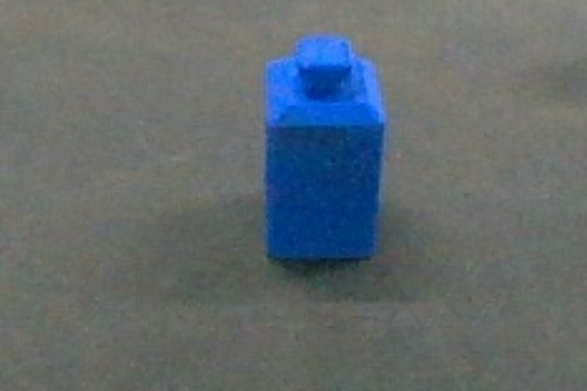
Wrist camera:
A gripper closing on the blue bin @ (322, 91) needs an opening of about 4.5 centimeters.
